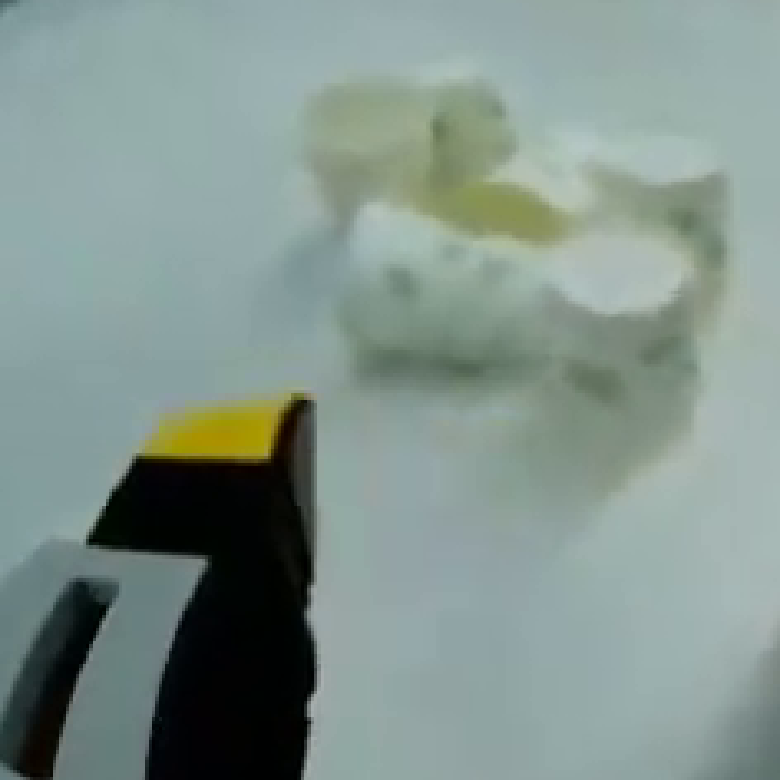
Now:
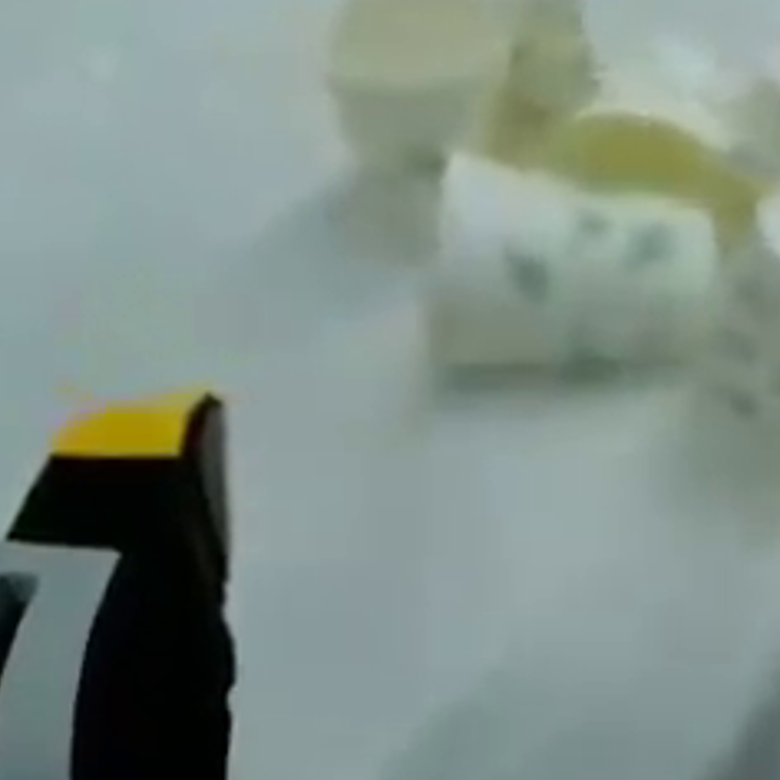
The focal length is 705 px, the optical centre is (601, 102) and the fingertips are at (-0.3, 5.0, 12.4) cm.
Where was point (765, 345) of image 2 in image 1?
[553, 347]
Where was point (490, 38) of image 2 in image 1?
[425, 125]
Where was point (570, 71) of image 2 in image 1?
[492, 151]
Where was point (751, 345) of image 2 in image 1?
[546, 347]
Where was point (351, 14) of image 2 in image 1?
[323, 101]
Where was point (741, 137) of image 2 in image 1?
[591, 202]
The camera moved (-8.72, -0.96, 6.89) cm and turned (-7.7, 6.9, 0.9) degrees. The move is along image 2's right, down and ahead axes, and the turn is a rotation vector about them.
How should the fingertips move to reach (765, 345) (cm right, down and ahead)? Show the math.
In image 1: (553, 347)
Lens distortion: large, but it has little effect on this depth
Corrected for the turn = (553, 347) rotated by (7.7, -6.9, -0.9) degrees = (473, 249)
Disparity in x = 473 - 765 = -292 px
Pixels from centre = 473 - 601 = -128 px
Depth = (focal length * move right - pixels from centre * move ahead) / disparity = (705 * (-8.72) - (-128) * 6.89) / (-292) = (-6147.6 - (-881.92)) / (-292) = -5265.68 / (-292) = 18.0 cm
Right of the camera ≈ 4.4 cm
Down from the camera ≈ 6.6 cm
Offset = (right, down, depth) - fingertips = (4.4, 6.6, 18.0) - (-0.3, 5.0, 12.4) = (4.7, 1.6, 5.6) cm
Between the fingers? no
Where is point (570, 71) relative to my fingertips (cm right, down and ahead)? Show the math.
In image 1: (492, 151)
Lens distortion: small
Corrected for the turn = (492, 151) rotated by (7.7, -6.9, -0.9) degrees = (403, 58)
Disparity in x = 403 - 570 = -167 px
Pixels from centre = 403 - 601 = -198 px
Depth = (focal length * move right - pixels from centre * move ahead) / disparity = (705 * (-8.72) - (-198) * 6.89) / (-167) = (-6147.6 - (-1364.22)) / (-167) = -4783.38 / (-167) = 28.6 cm
Right of the camera = (x - centre x) * depth / focal length = (570 - 601) * 28.6 / 705 = -1.3 cm
Down from the camera = (y - centre y) * depth / focal length = (71 - 102) * 28.6 / 705 = -1.3 cm
Offset = (right, down, depth) - fingertips = (-1.3, -1.3, 28.6) - (-0.3, 5.0, 12.4) = (-1.0, -6.3, 16.2) cm
Between the fingers? no
